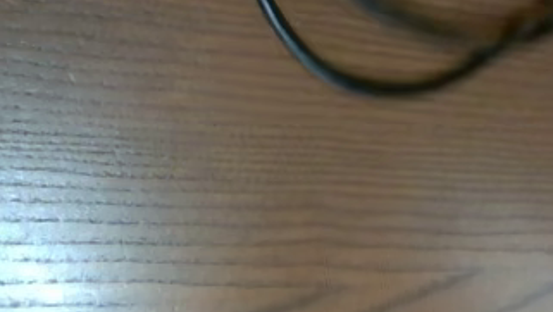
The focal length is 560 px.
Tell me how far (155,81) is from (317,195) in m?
0.082

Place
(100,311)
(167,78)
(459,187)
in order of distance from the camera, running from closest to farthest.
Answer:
(167,78)
(100,311)
(459,187)

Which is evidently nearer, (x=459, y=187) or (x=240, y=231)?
(x=240, y=231)

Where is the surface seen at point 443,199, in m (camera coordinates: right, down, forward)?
(0.074, 0.020, 0.258)

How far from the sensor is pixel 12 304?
0.185m

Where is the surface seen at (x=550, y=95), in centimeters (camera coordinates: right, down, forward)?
(11.8, -2.5, 26.1)

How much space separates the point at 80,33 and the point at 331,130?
9.8 centimetres

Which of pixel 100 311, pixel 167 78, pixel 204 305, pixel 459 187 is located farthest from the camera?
pixel 459 187

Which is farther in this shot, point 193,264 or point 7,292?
point 193,264

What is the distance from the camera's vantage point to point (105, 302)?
0.201 meters

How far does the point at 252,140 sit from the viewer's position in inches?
7.97

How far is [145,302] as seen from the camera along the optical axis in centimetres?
20.9

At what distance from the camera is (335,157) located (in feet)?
0.727

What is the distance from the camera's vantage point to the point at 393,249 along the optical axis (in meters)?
0.258

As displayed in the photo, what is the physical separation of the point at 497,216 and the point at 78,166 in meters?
0.200

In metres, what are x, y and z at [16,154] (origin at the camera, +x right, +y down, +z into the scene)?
(-0.080, -0.001, 0.166)

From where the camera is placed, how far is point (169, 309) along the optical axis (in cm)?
21.6

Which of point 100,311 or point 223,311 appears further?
point 223,311

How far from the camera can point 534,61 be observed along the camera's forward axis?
0.814 ft

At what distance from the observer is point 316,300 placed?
0.250 meters

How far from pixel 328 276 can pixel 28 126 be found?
0.142 m

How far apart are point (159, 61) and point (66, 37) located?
0.029 meters

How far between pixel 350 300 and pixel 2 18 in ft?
0.612
